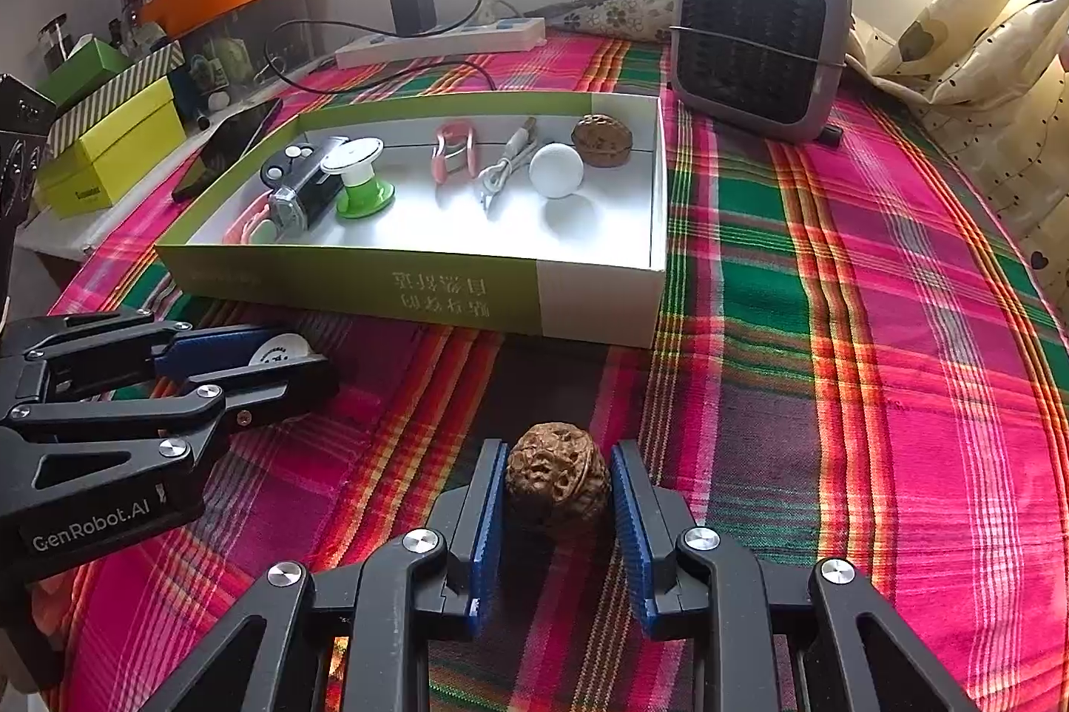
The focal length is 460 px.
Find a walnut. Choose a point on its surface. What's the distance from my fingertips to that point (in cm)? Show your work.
Where the fingertips would meet: pixel (558, 464), depth ≈ 12.9 cm
Walnut: pixel (559, 485), depth ≈ 10.0 cm
Forward = object depth - fingertip depth = 10.0 - 12.9 = -2.9 cm
Right of the fingertips ≈ 0.0 cm
Down from the fingertips ≈ -0.3 cm
Distance = sqrt(forward^2 + right^2 + down^2) = sqrt((-2.9)^2 + 0.0^2 + (-0.3)^2) = 2.9 cm
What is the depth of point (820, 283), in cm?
17.3
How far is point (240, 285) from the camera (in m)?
0.167
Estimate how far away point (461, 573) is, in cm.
7.2
